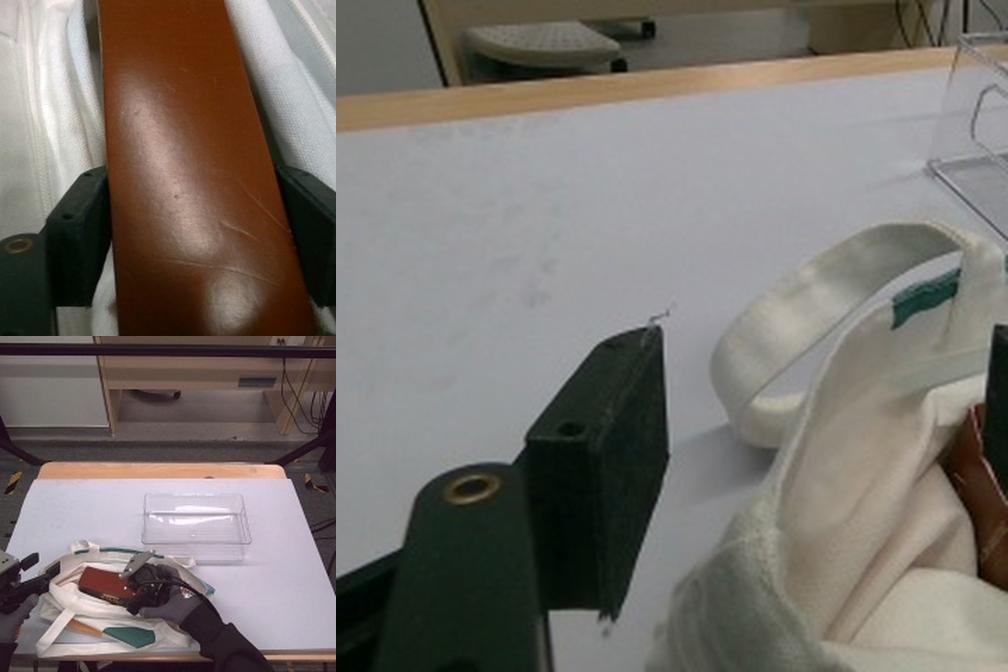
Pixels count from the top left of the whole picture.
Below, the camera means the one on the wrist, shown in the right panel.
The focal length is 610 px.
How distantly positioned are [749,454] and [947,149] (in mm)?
227

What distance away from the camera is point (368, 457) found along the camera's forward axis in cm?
22.5

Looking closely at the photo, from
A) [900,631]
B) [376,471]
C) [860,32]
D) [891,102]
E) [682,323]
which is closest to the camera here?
[900,631]

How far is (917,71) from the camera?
0.458m

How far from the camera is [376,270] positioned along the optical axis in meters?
0.297

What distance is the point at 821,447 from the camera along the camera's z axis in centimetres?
15.1

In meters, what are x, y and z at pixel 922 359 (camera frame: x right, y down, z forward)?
(0.070, 0.007, 0.162)

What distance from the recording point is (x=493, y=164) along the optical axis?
361 mm

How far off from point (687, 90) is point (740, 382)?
331 mm

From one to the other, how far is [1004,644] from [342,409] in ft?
0.755

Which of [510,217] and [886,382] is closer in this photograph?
[886,382]

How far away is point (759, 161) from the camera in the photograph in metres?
0.361

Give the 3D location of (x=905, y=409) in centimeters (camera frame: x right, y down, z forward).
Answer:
(6.5, 2.1, 16.2)

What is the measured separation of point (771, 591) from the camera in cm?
10.3

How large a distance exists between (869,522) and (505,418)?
140 millimetres

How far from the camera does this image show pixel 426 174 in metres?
0.354
